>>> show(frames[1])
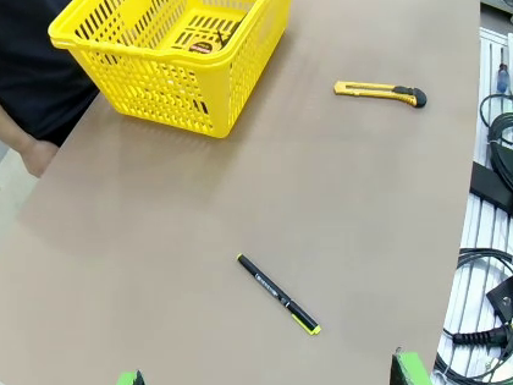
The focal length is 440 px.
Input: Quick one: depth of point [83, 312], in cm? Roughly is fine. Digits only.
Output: 51
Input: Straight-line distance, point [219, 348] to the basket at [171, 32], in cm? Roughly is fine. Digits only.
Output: 55
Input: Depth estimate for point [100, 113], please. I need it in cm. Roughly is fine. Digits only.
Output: 67
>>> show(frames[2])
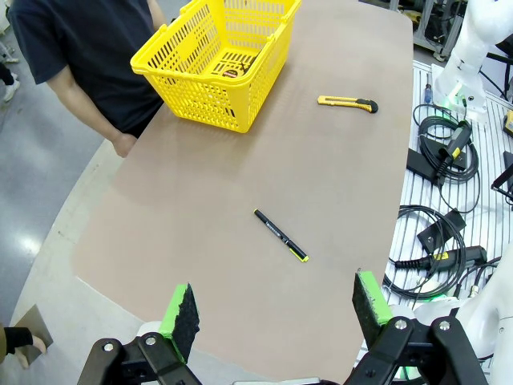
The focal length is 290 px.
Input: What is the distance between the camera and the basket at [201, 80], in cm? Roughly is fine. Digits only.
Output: 45
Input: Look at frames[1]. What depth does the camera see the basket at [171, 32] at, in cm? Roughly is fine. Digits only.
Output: 75
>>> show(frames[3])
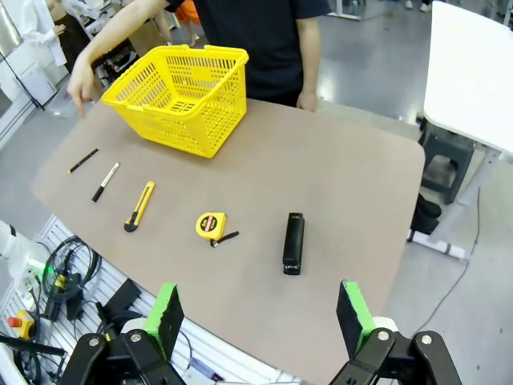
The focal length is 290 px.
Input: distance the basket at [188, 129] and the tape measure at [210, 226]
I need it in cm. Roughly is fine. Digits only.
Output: 22
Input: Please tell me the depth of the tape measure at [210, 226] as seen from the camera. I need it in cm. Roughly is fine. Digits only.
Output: 61
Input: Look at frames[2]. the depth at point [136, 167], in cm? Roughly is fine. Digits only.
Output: 61
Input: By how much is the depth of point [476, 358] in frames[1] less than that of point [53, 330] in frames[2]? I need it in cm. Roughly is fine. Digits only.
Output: 67
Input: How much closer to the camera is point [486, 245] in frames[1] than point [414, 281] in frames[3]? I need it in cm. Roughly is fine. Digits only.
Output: 63
